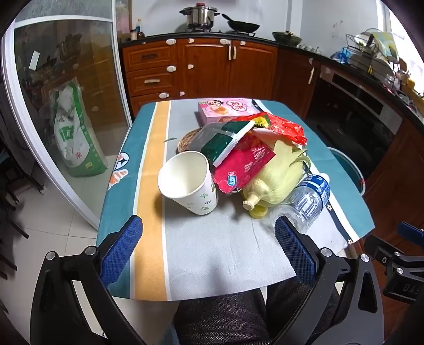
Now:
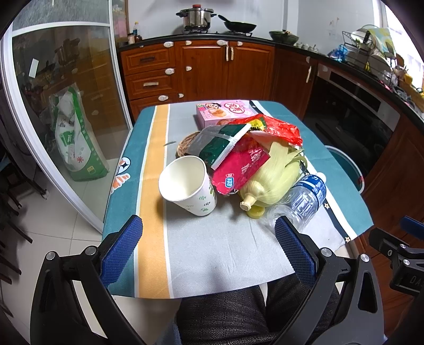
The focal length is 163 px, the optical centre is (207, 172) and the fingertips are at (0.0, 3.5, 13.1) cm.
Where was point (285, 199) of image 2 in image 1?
[289, 199]
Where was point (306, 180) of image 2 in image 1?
[310, 180]
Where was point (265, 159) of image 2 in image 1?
[270, 157]
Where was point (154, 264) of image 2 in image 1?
[151, 264]
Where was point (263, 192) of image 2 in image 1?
[267, 191]
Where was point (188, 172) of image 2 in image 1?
[189, 168]
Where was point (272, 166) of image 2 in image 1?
[276, 164]
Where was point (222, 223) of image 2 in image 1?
[224, 223]
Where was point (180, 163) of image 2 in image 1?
[181, 159]
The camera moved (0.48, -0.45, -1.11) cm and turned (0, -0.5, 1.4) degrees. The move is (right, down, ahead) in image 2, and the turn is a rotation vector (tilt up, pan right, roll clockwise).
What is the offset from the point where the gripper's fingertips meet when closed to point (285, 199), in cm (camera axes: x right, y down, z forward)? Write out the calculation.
Match in image 1: (289, 199)
Lens distortion: too large to triangulate
Depth by eye: about 23.2 cm
Right of the camera: about 12.2 cm
Down from the camera: about 4.2 cm
From the fingertips = (right, down, depth) - fingertips = (12.2, 4.2, 23.2) - (0.0, 3.5, 13.1) = (12.2, 0.7, 10.1) cm
Between the fingers? no
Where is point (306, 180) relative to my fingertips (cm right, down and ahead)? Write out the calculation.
Match in image 1: (310, 180)
Lens distortion: too large to triangulate
Depth by eye: about 24.5 cm
Right of the camera: about 17.2 cm
Down from the camera: about 1.3 cm
From the fingertips = (right, down, depth) - fingertips = (17.2, 1.3, 24.5) - (0.0, 3.5, 13.1) = (17.2, -2.2, 11.4) cm
Between the fingers? no
